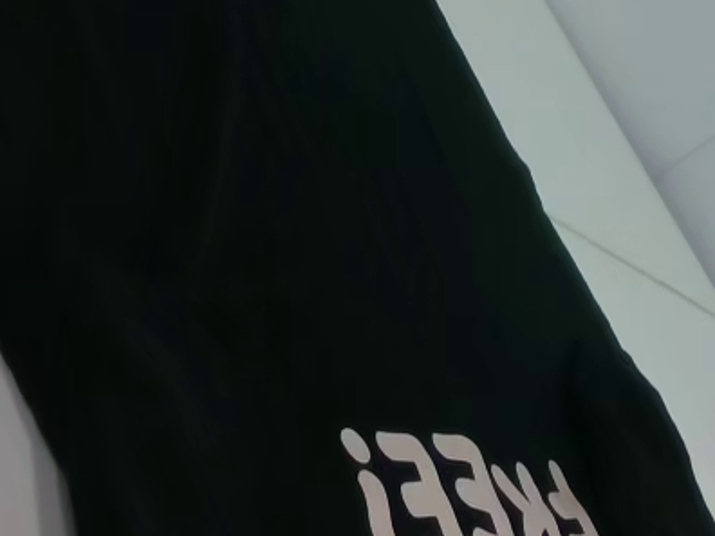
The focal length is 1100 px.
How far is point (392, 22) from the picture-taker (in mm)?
686

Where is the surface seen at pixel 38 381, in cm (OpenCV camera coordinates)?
(-7.8, 2.8, 26.9)

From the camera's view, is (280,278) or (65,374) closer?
(65,374)

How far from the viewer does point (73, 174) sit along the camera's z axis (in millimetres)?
324

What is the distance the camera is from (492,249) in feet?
1.937

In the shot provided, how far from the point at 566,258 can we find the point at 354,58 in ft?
0.621

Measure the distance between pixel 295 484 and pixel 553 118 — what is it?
0.645 m

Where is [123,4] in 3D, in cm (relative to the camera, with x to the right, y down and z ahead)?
(-8.7, -9.9, 41.1)

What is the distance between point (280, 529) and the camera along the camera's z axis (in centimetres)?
31.1

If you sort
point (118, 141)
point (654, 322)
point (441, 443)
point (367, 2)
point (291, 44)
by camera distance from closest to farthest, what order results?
point (118, 141) < point (441, 443) < point (291, 44) < point (367, 2) < point (654, 322)

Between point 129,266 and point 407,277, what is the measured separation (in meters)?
0.191

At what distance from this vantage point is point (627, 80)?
116.0cm

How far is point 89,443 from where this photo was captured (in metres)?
0.265

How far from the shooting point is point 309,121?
0.496 meters

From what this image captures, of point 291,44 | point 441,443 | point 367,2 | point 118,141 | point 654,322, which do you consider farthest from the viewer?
point 654,322

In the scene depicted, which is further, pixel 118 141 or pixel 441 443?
pixel 441 443

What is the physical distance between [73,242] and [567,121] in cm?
71.2

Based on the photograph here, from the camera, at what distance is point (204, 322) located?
13.27 inches

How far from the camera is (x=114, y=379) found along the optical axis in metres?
0.282

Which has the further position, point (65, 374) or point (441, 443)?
point (441, 443)

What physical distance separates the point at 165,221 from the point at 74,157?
0.037 m

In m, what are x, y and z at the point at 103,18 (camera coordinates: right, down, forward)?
(-0.091, -0.089, 0.393)

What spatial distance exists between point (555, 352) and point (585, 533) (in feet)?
0.379
